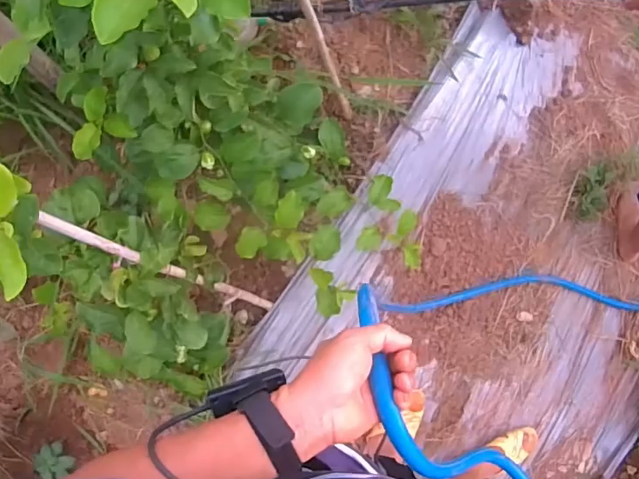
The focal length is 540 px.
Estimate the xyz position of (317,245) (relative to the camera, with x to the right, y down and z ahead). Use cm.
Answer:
(-0.5, 1.2, 111.0)

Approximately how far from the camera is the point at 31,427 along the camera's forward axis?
1.17m

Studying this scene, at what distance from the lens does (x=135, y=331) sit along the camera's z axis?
3.017 ft

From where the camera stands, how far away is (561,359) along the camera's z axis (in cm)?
130.4

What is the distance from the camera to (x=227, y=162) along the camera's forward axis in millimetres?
908

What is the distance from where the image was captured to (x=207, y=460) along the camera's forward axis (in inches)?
14.88

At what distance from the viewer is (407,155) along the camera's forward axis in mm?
1312

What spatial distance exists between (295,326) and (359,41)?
2.440 ft

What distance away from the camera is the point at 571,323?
1328 mm

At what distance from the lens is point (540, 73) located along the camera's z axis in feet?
4.54

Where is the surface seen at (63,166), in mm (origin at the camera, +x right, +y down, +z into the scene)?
(-614, -181, 1182)

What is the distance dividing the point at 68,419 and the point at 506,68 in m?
1.49

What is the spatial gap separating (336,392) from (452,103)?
108.7 cm

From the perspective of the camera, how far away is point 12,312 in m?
1.17

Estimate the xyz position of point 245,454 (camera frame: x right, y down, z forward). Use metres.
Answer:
(-0.058, 0.164, 0.386)

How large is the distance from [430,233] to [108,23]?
0.98m
